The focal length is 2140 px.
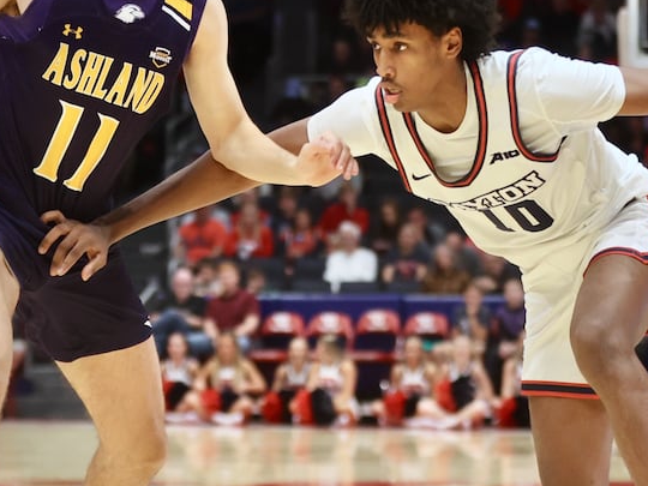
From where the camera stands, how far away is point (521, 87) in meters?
4.96

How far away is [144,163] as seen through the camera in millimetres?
23360

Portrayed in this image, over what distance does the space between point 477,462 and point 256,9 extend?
1301 cm

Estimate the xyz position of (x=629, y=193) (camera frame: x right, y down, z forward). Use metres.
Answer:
(0.77, -0.12, 5.34)

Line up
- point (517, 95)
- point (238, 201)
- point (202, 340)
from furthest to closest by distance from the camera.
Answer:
point (238, 201)
point (202, 340)
point (517, 95)

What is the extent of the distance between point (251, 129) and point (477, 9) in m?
0.63

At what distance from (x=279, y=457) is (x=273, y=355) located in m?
4.58

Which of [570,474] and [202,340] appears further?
[202,340]

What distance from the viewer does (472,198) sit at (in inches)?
202

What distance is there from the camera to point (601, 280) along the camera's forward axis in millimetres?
5101

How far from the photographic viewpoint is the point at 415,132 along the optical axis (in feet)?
16.6

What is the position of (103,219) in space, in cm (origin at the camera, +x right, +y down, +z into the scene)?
(-53, -6, 518)

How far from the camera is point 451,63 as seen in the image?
497 cm

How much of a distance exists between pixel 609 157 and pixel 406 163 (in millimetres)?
542

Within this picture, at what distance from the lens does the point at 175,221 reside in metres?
20.8

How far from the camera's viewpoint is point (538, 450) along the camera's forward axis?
5267mm

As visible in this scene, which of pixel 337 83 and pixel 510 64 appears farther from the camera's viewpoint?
pixel 337 83

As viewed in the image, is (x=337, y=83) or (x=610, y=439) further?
(x=337, y=83)

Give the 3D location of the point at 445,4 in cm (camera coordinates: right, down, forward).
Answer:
(28, -54, 487)

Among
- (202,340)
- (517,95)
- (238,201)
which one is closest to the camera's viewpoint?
(517,95)

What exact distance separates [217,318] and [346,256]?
151cm

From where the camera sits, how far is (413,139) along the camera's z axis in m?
5.07

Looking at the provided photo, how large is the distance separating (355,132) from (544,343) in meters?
0.70
